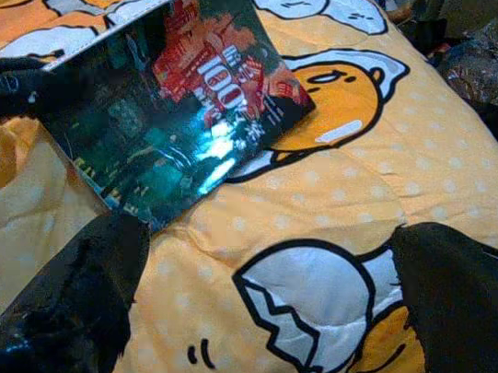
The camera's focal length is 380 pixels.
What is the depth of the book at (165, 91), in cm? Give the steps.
Actual size ~ 13.3 cm
Edge pixels: (125, 23), (219, 183)
Apparent size = sqrt((219 - 125)**2 + (183 - 23)**2) = 186 px
Depth = focal length * actual size / apparent size = 380 * 13.3 / 186 = 27.2 cm
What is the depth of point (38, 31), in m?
0.472
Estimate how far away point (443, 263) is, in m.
0.082
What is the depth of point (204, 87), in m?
0.304
